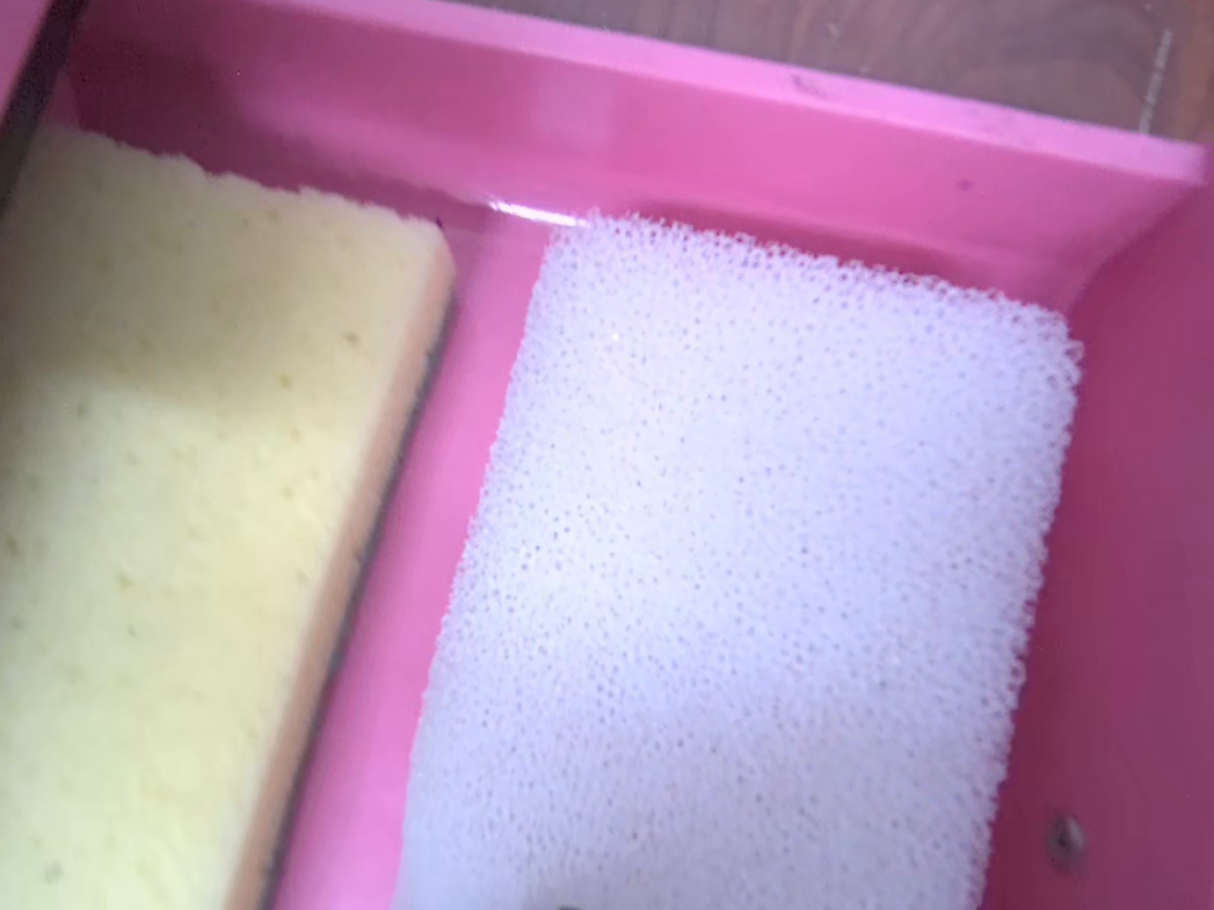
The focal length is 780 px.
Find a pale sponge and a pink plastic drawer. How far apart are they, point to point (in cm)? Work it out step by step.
Pale sponge: at (710, 751), depth ≈ 11.0 cm
Pink plastic drawer: at (501, 123), depth ≈ 12.1 cm
Difference across the image ≈ 9.3 cm
Depth difference = 12.1 − 11.0 = 1.1 cm
Straight-line distance = √(difference across the image² + depth difference²) = √(9.3² + 1.1²) = 9.4 cm
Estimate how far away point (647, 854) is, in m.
0.108
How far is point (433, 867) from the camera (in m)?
0.112
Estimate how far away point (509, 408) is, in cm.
13.6
